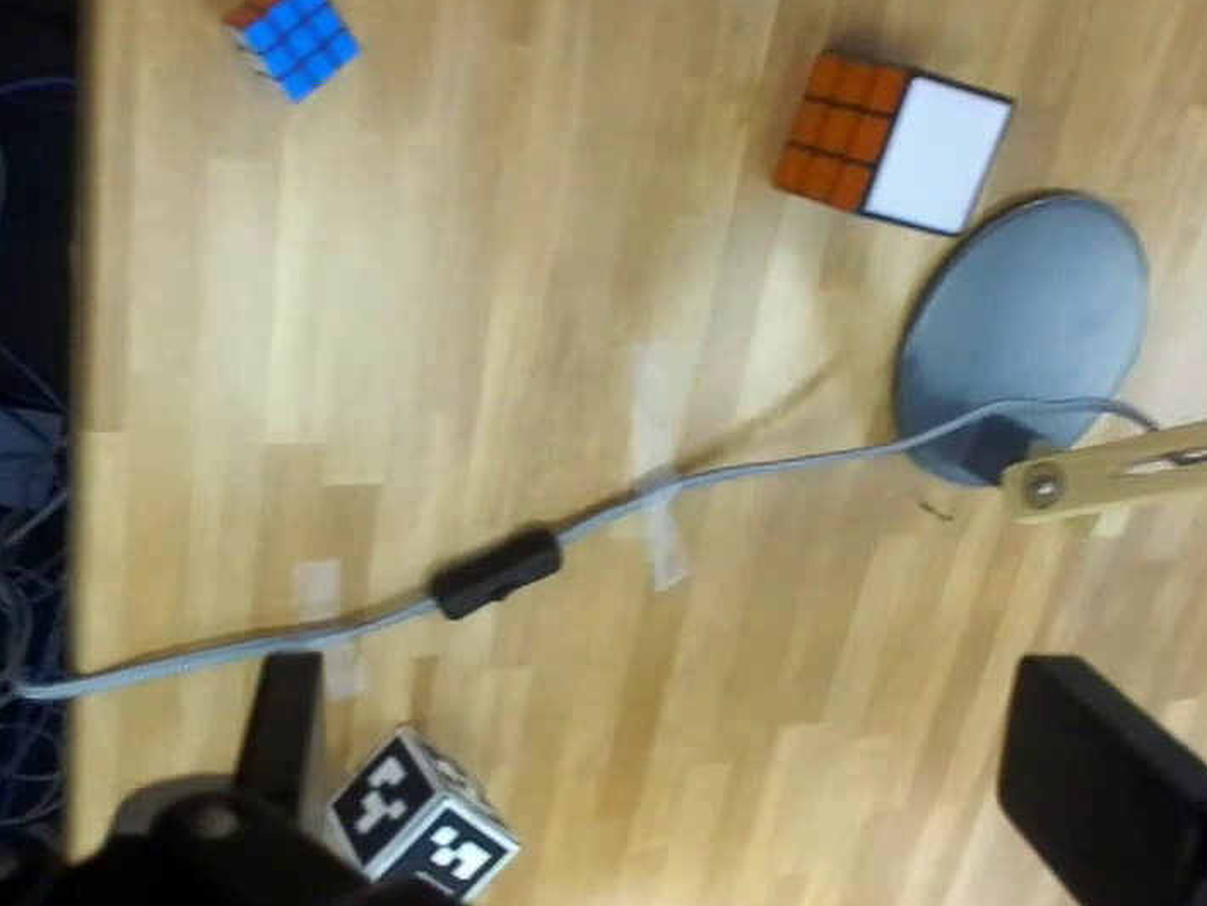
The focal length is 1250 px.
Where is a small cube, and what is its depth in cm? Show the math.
Location: (894, 134)
Edge pixels: (796, 114), (986, 172)
Span in the image = sqrt((986 - 796)^2 + (172 - 114)^2) = 199 px
Actual span: about 7.7 cm
Depth = focal length * actual span / span in the image = 1250 * 7.7 / 199 = 48.4 cm
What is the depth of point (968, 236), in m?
0.58
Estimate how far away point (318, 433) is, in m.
0.51
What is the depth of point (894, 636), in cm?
68.2
